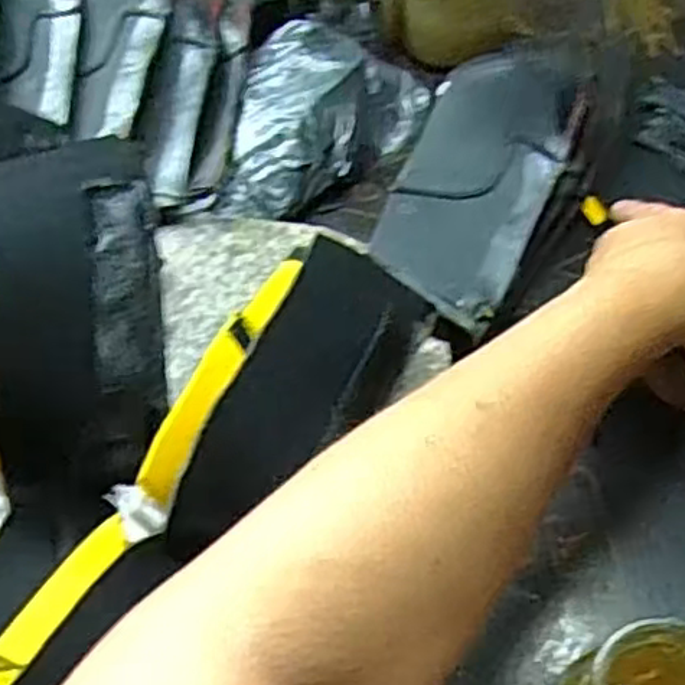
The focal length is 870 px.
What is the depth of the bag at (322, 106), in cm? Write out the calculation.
Edge pixels: (321, 19), (270, 219)
Real size: about 13.2 cm
Size in the image = sqrt((321 - 270)^2 + (219 - 19)^2) = 206 px
Depth = focal length * real size / size in the image = 870 * 13.2 / 206 = 55.7 cm
